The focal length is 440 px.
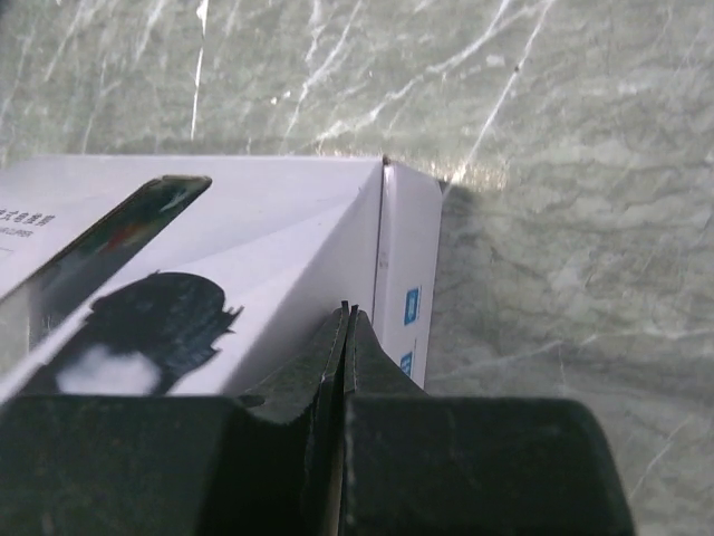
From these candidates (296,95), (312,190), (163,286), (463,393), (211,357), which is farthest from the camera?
(296,95)

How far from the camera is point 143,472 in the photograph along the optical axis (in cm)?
3.0

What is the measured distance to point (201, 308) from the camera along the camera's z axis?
0.128 meters

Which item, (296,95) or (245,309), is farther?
(296,95)

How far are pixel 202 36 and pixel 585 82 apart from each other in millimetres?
241

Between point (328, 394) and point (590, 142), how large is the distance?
169mm

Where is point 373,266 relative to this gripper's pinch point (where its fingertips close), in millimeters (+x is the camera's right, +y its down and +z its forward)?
(8, -18, 21)

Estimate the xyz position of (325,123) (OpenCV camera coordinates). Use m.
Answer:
(-0.023, -0.081, 0.251)

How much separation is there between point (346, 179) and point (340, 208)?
0.020 m

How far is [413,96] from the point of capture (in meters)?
0.225

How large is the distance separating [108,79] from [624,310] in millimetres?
387

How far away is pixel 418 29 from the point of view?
222 mm

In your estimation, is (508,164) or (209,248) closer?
(209,248)

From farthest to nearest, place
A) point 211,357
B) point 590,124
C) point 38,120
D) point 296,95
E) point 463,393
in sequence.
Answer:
point 38,120 > point 296,95 > point 463,393 > point 590,124 > point 211,357

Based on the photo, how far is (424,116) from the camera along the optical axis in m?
0.223

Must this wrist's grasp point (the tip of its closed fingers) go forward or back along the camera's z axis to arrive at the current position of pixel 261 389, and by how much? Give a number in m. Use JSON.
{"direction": "back", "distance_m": 0.067}

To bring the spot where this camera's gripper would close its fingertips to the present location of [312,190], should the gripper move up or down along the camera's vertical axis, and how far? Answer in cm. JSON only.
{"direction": "up", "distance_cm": 4.7}

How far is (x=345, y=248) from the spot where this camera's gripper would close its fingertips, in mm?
24

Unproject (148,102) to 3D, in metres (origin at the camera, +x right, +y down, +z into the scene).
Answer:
(-0.160, -0.121, 0.321)

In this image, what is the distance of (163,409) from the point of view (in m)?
0.033

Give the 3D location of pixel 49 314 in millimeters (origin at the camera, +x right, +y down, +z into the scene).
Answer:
(-107, 16, 147)

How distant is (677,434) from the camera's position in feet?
0.590

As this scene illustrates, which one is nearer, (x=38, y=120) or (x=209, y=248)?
(x=209, y=248)

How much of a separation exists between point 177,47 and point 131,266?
0.718 feet

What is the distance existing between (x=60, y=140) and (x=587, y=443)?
463mm

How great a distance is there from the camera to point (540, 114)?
198 mm

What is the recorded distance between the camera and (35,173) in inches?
10.66
